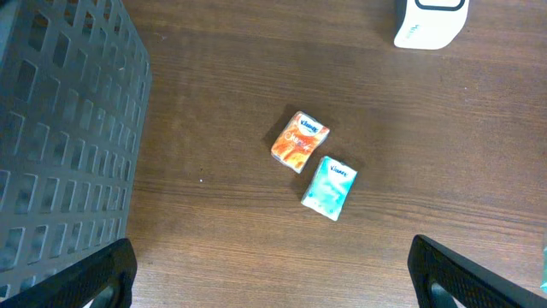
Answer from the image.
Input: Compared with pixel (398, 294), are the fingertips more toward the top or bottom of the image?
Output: Top
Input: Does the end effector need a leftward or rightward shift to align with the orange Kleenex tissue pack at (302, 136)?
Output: Right
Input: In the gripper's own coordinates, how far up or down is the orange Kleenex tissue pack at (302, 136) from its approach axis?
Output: Down by 7.9 cm
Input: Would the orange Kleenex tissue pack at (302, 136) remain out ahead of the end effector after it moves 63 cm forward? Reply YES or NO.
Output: NO
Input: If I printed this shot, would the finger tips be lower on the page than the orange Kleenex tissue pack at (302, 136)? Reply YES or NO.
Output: YES
